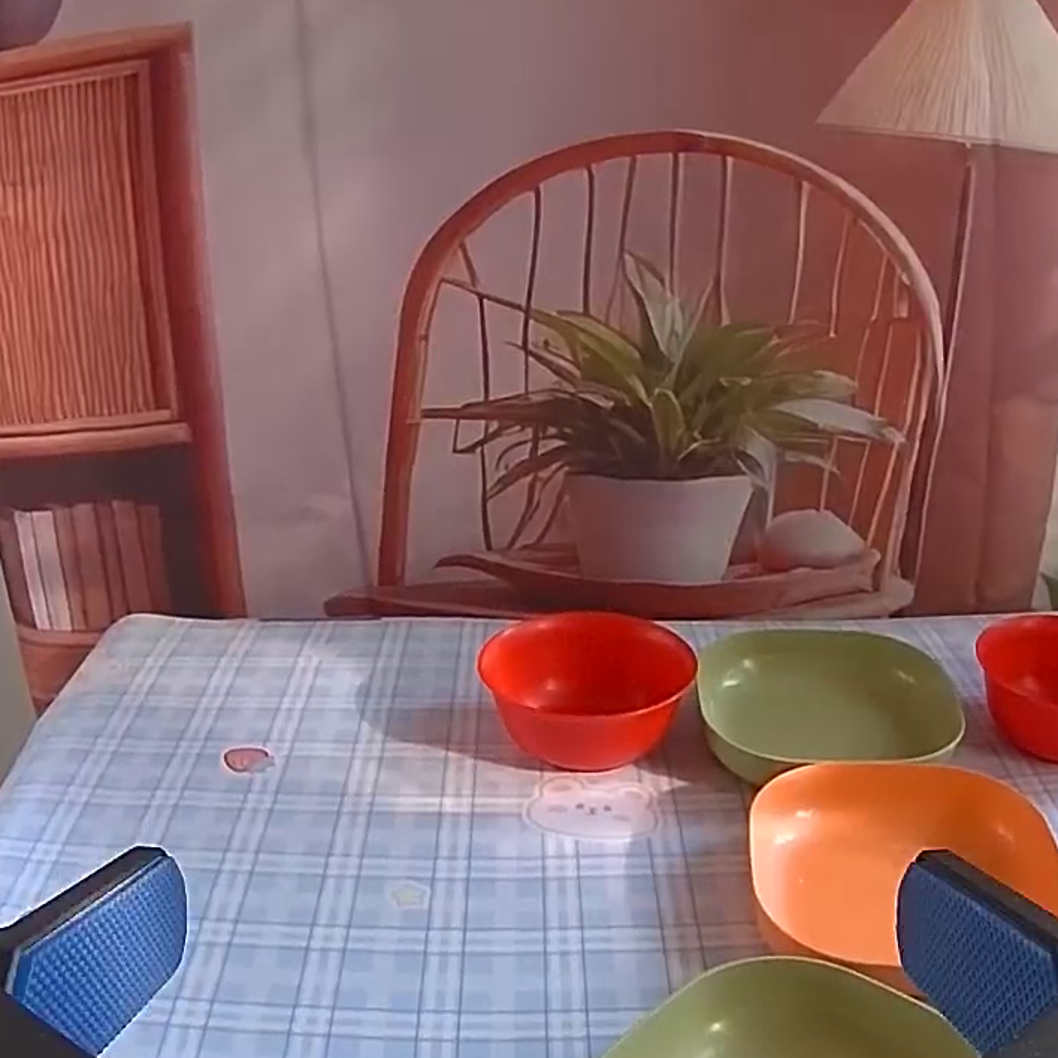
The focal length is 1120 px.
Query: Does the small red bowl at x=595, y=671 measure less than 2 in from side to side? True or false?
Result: False.
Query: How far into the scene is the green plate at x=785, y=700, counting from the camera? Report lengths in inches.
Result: 24.9 in.
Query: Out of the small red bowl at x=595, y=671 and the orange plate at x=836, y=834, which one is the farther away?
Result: The small red bowl.
